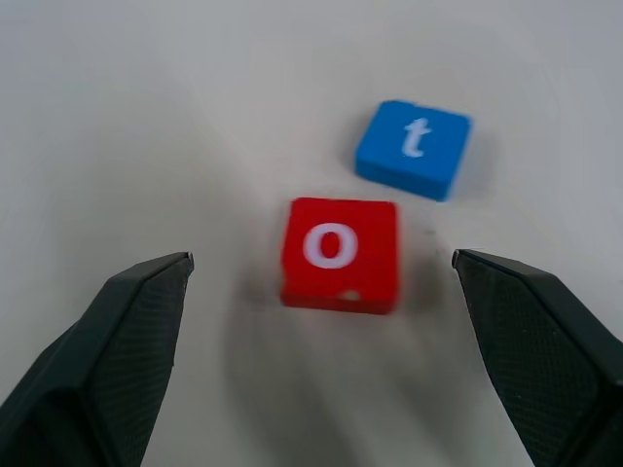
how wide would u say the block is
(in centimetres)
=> approximately 3.2 cm
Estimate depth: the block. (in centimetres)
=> approximately 10.6 cm
